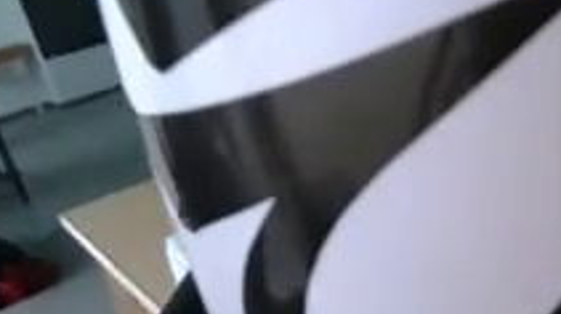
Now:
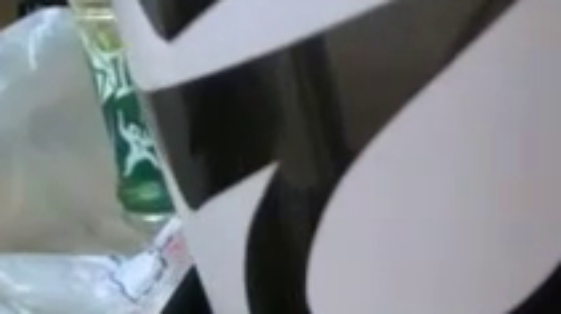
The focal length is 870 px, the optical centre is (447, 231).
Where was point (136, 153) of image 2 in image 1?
hidden
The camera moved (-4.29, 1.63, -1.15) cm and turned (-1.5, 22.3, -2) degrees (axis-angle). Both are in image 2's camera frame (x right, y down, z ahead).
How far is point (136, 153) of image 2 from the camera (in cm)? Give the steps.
In image 1: hidden, so can't triangulate
Estimated depth ≈ 58.0 cm
